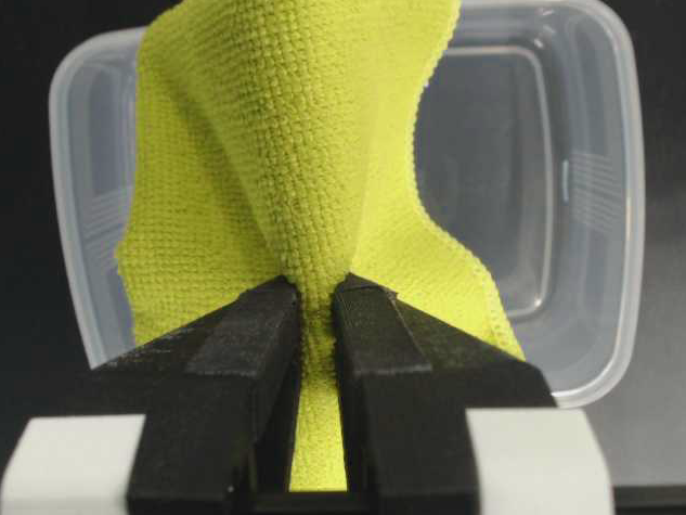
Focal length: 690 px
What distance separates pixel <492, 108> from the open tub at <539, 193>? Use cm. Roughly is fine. My estimate is 4 centimetres.
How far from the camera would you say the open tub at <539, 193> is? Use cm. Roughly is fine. It's about 30 centimetres away.
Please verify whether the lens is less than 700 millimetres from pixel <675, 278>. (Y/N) Y.
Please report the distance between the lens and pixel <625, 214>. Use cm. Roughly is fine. I'd estimate 25 centimetres.
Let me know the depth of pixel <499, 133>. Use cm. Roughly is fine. About 30 centimetres from the camera.
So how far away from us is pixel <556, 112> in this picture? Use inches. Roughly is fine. Close to 11 inches.
